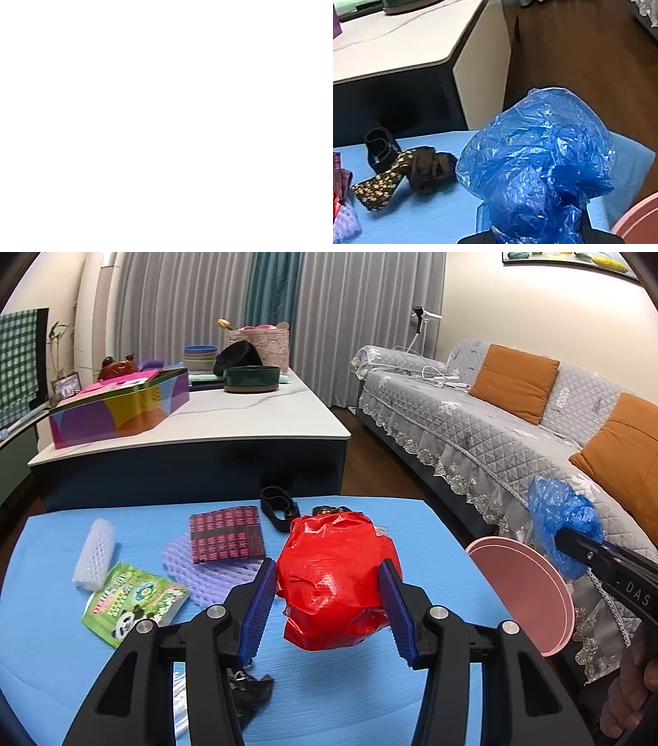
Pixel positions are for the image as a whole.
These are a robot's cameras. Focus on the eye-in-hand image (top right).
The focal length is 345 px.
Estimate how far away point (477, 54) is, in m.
0.519
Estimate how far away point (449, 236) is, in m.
0.284
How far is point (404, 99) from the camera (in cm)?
38.3
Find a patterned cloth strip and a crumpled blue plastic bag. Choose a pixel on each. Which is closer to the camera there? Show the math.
Patterned cloth strip: at (382, 188), depth ~ 30.9 cm
Crumpled blue plastic bag: at (539, 173), depth ~ 9.7 cm
Compare the depths: 9.7 < 30.9
Answer: crumpled blue plastic bag
